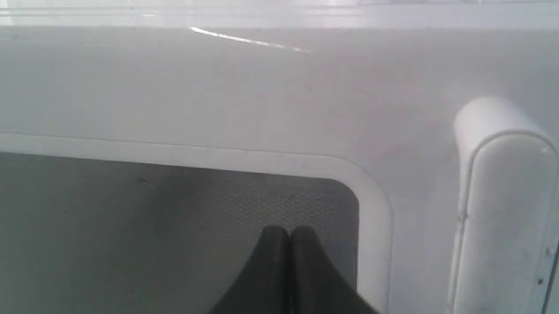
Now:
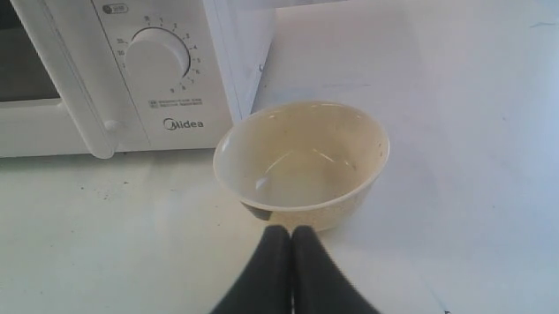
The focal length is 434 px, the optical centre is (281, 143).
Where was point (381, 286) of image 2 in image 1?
out of view
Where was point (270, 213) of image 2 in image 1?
out of view
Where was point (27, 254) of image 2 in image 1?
out of view
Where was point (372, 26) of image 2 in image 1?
out of view
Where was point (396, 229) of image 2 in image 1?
out of view
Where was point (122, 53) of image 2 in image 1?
out of view
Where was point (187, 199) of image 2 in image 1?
out of view
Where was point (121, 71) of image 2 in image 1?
out of view
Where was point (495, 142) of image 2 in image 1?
out of view
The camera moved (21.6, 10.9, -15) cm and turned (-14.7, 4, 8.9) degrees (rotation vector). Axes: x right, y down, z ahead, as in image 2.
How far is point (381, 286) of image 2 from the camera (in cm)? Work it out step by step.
Match in image 1: out of view, so can't triangulate
Estimated depth ≈ 27.5 cm
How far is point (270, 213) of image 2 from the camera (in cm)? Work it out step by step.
Match in image 1: out of view, so can't triangulate
Estimated depth ≈ 27.6 cm
